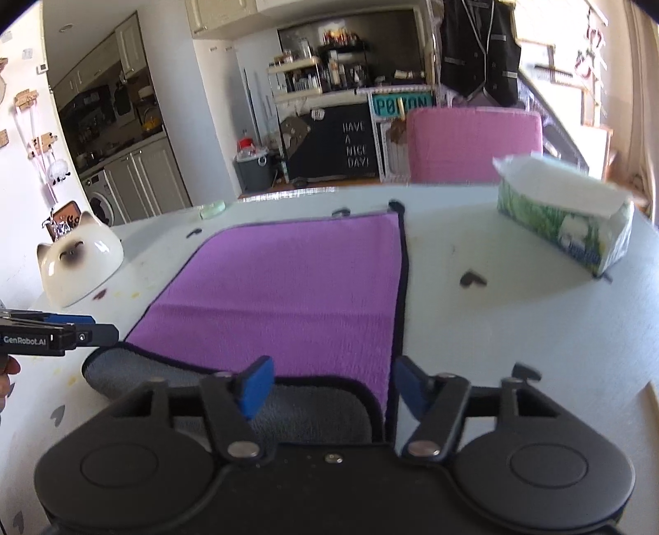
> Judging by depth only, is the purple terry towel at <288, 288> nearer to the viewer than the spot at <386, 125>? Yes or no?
Yes
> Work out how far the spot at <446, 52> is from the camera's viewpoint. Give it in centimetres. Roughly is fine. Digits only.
117
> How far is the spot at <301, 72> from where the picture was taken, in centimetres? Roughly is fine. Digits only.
157
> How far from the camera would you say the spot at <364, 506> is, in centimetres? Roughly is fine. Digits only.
4
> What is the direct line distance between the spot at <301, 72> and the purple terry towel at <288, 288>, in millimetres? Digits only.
1850
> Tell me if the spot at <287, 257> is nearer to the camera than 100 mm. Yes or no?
No
